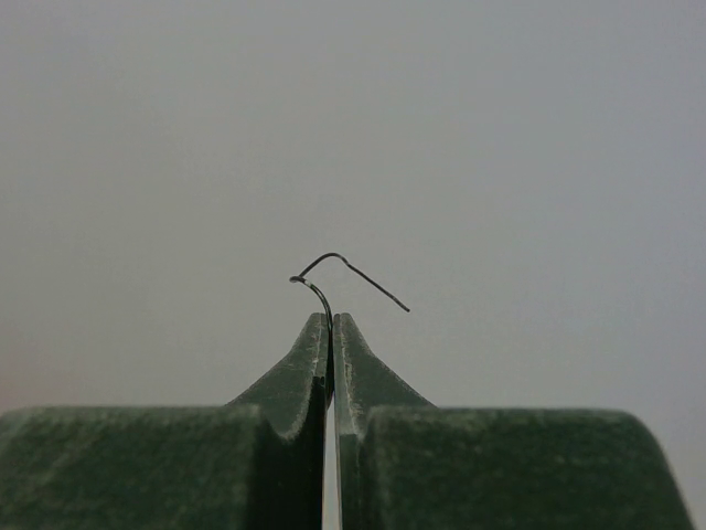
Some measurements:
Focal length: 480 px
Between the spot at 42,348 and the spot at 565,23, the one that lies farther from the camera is the spot at 42,348.
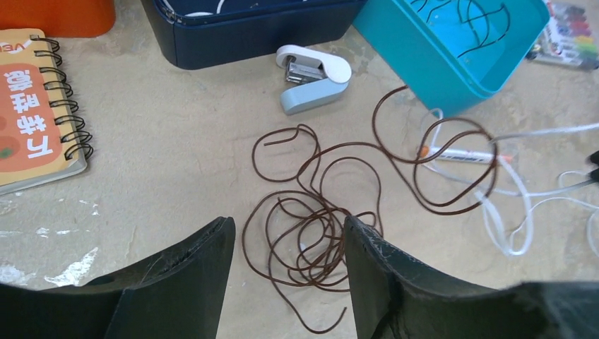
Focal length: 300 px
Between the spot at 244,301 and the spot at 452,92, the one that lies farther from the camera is the spot at 452,92.
